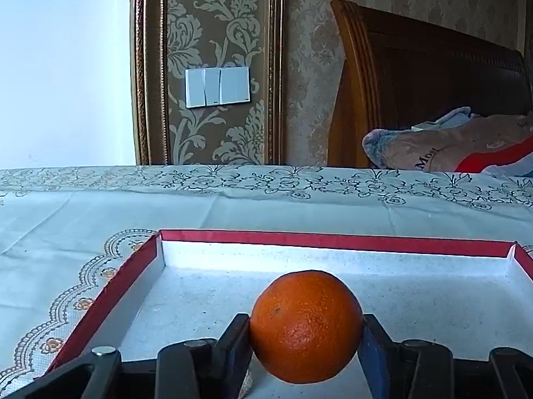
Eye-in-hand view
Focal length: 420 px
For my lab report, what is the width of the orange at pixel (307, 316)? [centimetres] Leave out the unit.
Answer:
3.7
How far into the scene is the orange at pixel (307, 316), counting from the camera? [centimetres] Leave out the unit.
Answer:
13.0
